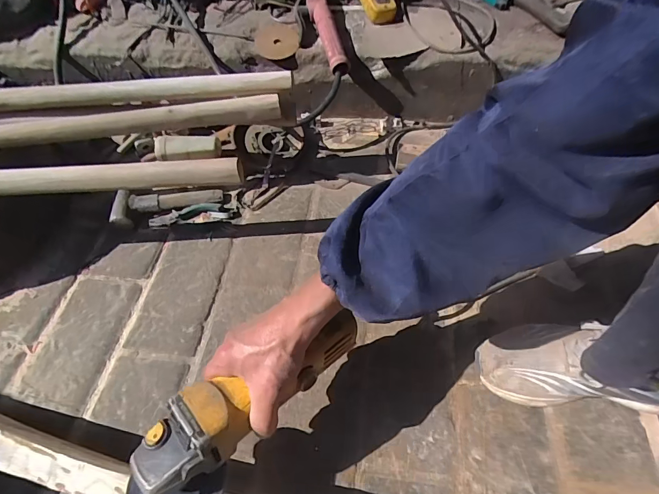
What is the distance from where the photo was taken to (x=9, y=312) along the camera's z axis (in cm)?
63.7

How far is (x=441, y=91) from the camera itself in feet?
2.679

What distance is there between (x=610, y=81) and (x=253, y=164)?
0.657 m

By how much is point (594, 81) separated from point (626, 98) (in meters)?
0.020

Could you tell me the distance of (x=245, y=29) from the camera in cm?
85.4

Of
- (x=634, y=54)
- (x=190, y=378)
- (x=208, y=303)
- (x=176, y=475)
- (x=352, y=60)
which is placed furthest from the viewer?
(x=352, y=60)

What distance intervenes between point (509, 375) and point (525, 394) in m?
0.033

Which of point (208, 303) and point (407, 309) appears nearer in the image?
point (407, 309)

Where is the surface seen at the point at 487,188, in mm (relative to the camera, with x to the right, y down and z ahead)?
(125, -46, 308)

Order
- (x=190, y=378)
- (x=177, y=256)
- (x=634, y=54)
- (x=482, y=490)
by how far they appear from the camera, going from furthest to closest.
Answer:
(x=177, y=256)
(x=190, y=378)
(x=482, y=490)
(x=634, y=54)

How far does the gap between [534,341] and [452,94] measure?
0.541 meters

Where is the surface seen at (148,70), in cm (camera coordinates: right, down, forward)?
(-40.0, -39.0, 86.3)

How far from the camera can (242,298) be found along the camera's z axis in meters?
0.632

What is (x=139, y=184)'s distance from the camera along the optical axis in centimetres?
55.5

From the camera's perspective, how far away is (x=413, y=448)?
50.3 cm

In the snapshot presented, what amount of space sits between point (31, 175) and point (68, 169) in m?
0.046

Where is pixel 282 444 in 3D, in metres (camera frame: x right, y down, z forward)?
(-0.060, 0.254, 0.501)

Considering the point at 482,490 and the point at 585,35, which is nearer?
the point at 585,35

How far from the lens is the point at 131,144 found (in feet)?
2.692

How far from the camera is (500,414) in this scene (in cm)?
52.3

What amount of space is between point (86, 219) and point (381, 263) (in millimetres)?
668

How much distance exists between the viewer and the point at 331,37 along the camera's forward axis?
763 millimetres
